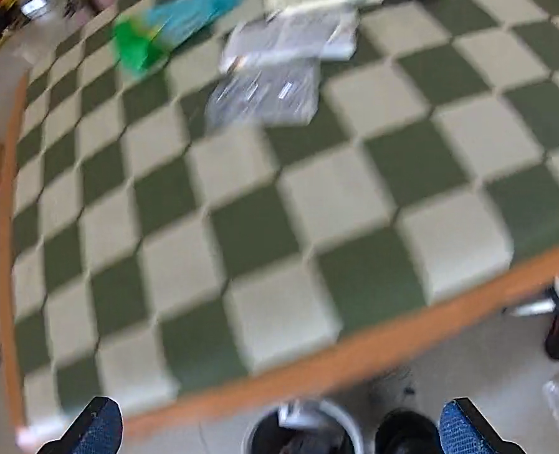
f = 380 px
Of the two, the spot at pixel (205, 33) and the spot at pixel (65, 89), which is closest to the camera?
The spot at pixel (205, 33).
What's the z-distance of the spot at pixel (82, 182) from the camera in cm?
42.2 cm.
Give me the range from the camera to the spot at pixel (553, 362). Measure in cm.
76.9 cm.
